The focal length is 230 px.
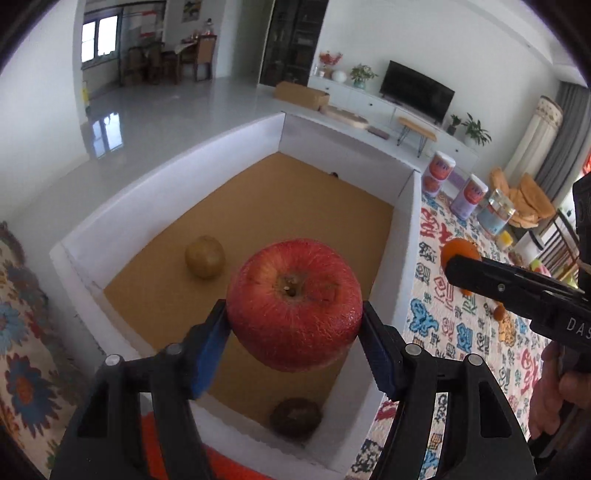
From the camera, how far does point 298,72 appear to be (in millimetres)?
2434

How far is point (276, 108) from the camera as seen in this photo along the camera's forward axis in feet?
7.462

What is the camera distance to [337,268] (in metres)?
0.099

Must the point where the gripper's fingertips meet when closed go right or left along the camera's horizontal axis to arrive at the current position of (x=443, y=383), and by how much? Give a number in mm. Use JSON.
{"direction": "right", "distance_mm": 50}

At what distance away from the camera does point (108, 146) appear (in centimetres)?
133.2

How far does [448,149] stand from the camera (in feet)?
6.863

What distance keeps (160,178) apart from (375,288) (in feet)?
0.976

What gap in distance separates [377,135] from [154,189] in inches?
102.87

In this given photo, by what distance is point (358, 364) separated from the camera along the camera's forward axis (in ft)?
0.583

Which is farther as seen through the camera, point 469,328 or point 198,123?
point 198,123

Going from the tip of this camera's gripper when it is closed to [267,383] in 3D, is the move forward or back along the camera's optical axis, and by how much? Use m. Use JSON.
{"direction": "forward", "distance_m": 0.066}

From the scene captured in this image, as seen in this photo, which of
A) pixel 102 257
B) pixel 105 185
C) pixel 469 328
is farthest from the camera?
pixel 105 185

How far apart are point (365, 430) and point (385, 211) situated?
1.267 ft

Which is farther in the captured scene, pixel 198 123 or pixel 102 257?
pixel 198 123

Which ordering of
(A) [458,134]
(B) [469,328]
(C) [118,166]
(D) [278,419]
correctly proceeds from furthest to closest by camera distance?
(A) [458,134], (C) [118,166], (B) [469,328], (D) [278,419]

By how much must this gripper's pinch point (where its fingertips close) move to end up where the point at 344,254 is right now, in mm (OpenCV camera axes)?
(76, -21, 195)

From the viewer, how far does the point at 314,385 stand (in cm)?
20.2

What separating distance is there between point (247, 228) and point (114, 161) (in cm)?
163.4

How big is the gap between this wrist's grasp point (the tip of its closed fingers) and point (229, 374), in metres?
0.130

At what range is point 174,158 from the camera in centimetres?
24.4

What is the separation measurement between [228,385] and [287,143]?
0.454m

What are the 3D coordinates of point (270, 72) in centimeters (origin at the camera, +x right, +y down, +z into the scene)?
(-30.9, -246.0, 258.3)

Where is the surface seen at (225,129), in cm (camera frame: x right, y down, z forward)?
(-57.9, -99.2, 172.7)

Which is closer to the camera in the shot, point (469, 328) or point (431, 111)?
point (469, 328)

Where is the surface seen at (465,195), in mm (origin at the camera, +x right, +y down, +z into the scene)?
(445, -126, 452)

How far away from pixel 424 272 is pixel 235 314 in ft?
1.159

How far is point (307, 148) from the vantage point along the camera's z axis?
1.473 feet
